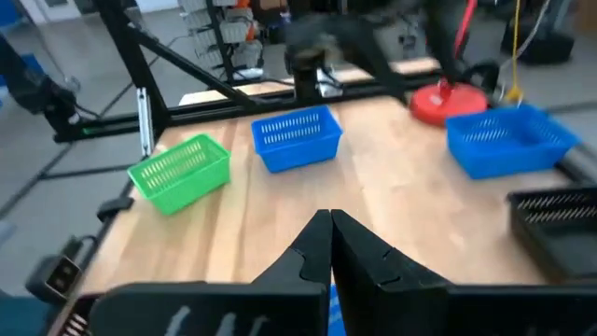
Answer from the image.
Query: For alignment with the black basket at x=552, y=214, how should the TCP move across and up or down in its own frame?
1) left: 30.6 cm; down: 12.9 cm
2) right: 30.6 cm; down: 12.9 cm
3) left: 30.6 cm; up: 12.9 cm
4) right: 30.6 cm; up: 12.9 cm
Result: 2
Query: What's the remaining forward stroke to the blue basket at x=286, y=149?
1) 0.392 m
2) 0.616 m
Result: 1
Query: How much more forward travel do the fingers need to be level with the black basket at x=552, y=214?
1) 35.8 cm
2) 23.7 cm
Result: 2
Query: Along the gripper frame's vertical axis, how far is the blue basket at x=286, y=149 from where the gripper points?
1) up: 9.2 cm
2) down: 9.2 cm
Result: 2
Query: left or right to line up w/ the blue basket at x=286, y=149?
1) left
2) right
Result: 1
